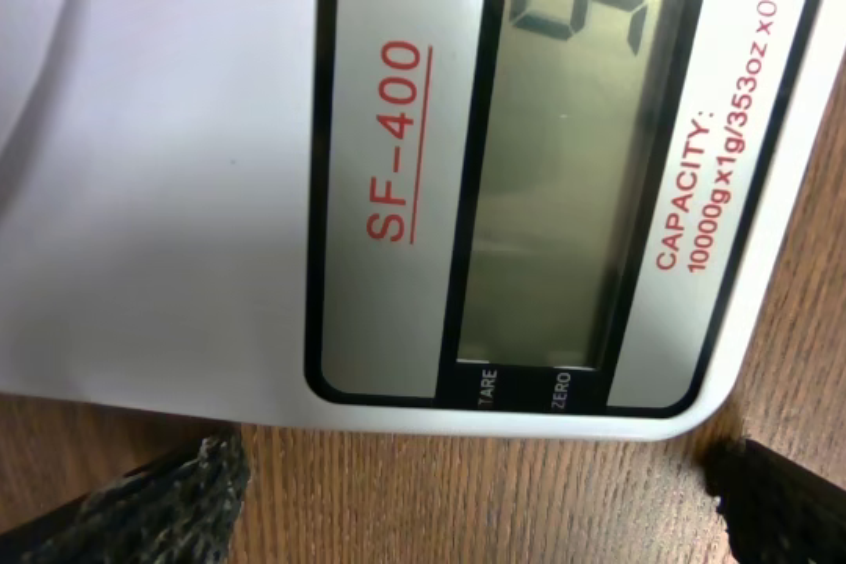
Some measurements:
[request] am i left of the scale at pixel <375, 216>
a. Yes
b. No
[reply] b.
